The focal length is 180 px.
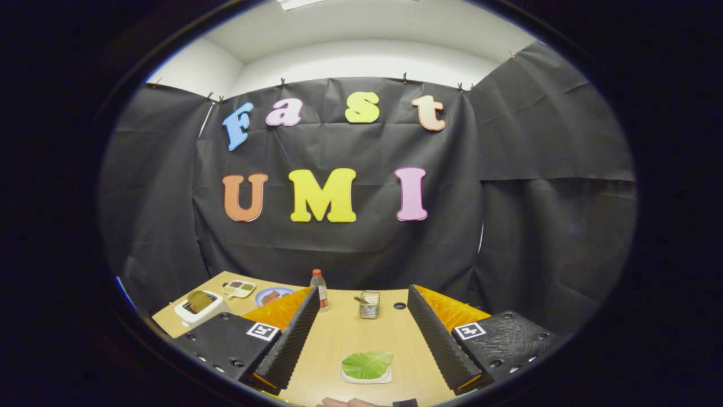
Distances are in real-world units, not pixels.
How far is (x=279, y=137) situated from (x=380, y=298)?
3.544 ft

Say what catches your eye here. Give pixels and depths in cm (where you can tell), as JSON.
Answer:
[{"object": "white toaster", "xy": [194, 310]}, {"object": "leafy greens", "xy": [367, 364]}, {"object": "blue plate", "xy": [273, 295], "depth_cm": 65.3}, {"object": "bottle", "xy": [322, 288]}, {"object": "small divided tray", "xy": [239, 288], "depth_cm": 63.4}, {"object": "metal tin", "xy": [373, 305], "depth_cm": 58.3}]

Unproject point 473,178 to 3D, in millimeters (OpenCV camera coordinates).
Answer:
(564, -178, 839)

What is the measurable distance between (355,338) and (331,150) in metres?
0.95

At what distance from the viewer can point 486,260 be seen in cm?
76.4

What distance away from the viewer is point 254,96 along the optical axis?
0.81 m

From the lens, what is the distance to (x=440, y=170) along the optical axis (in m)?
0.86

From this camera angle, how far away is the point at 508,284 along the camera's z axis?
57.3 centimetres

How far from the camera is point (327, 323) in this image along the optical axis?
1.756 ft

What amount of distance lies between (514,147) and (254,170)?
4.419 ft

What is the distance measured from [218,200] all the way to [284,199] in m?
0.48

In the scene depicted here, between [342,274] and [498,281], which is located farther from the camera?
[342,274]

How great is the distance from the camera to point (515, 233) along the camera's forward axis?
0.60 metres

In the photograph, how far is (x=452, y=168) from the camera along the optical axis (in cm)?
86.6

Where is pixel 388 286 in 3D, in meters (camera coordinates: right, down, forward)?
(0.127, 0.526, 0.955)

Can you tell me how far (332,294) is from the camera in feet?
2.47

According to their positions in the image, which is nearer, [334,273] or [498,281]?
[498,281]
